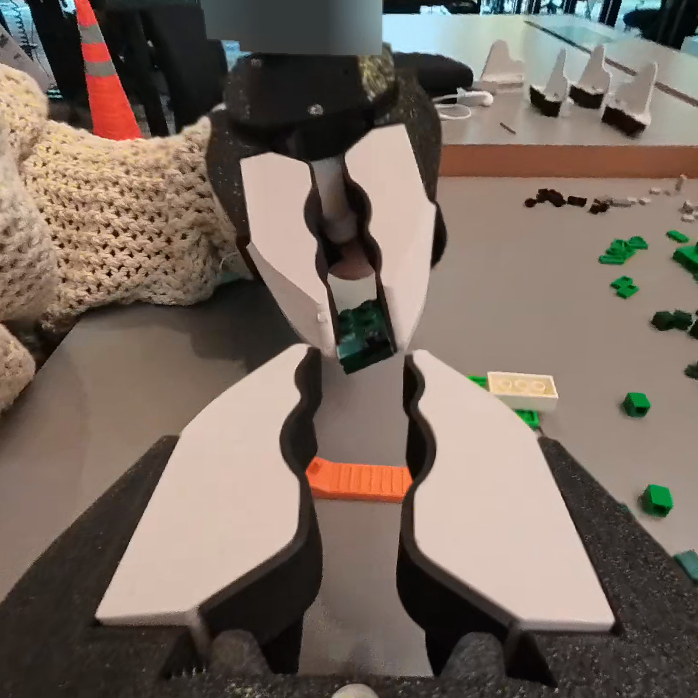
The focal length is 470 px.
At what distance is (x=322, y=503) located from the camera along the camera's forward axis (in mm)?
194

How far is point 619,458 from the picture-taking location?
0.690 feet

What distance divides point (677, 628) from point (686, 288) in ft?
1.105

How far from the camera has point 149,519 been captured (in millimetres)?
74

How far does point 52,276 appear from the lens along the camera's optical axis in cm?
25.5

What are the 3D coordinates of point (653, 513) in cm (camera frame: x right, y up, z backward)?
(12.6, -6.9, -18.6)

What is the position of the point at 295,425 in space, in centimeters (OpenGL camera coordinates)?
(-1.1, -1.7, -9.6)

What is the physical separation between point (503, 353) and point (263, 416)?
8.06 inches

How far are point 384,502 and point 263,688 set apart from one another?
151mm

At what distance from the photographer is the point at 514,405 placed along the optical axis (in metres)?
0.226

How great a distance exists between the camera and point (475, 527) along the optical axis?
0.237 ft

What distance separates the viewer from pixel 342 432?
22.6 centimetres

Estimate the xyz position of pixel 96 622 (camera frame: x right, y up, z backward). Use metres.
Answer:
(-0.033, -0.036, -0.059)

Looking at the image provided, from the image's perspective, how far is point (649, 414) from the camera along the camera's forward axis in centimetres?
23.2

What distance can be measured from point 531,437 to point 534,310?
0.769ft

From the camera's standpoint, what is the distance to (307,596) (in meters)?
0.074
